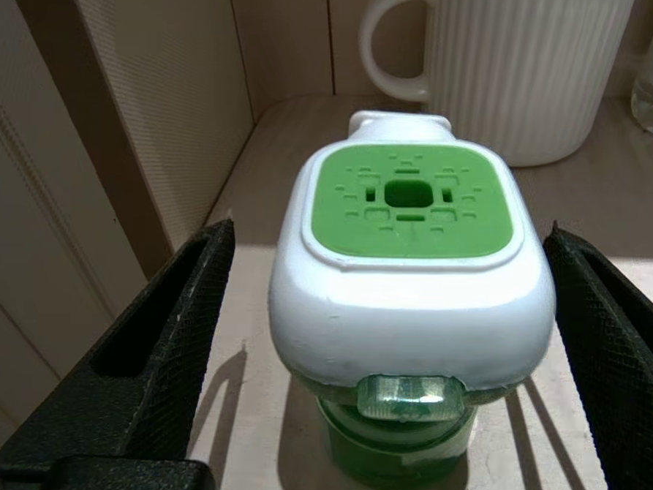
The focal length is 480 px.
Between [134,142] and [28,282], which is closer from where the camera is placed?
[134,142]

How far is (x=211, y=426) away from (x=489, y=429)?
79 millimetres

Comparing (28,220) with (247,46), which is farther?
(28,220)

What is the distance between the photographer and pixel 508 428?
13.0 cm

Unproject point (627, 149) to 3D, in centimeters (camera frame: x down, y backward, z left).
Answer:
(-5.0, -24.3, -15.6)

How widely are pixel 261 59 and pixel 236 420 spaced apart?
20.9cm

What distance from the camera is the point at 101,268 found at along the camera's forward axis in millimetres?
466

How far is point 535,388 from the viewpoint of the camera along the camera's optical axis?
0.14m

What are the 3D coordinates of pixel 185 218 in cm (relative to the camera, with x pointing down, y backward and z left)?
(-1.1, -19.5, 5.7)

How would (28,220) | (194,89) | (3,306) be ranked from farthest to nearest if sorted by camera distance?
(3,306)
(28,220)
(194,89)

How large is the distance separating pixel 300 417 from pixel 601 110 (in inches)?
9.85

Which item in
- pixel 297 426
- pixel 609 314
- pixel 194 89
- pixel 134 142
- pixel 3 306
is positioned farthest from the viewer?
pixel 3 306

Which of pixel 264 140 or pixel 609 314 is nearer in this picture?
pixel 609 314

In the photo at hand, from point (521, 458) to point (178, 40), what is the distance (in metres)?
0.18

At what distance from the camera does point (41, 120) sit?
366 mm

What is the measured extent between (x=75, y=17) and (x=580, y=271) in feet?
0.46

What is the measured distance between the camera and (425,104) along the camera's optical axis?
0.796 feet

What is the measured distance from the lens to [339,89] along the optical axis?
298 mm

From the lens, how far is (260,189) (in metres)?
0.23

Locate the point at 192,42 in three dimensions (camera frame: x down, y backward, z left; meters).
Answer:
(-0.080, -0.193, 0.053)

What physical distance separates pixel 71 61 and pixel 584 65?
0.19 meters

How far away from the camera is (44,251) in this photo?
45.4cm

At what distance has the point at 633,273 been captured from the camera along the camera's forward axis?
0.572ft
